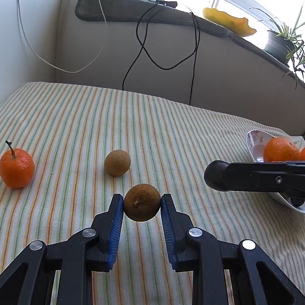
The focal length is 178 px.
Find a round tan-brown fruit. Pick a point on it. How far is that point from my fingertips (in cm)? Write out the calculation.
Where the fingertips would meet: pixel (142, 200), depth ≈ 13.1 cm
Round tan-brown fruit: pixel (117, 162), depth ≈ 16.9 cm
Forward = object depth - fingertip depth = 16.9 - 13.1 = 3.8 cm
Right of the fingertips ≈ -2.4 cm
Down from the fingertips ≈ -2.7 cm
Total distance = √(forward² + right² + down²) = √(3.8² + (-2.4)² + (-2.7)²) = 5.2 cm
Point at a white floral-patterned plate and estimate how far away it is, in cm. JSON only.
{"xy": [255, 141], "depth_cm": 25.9}
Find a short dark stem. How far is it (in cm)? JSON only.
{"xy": [13, 151], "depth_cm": 12.5}
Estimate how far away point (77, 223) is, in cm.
13.0
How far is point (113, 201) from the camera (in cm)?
11.1
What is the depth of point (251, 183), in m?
0.095
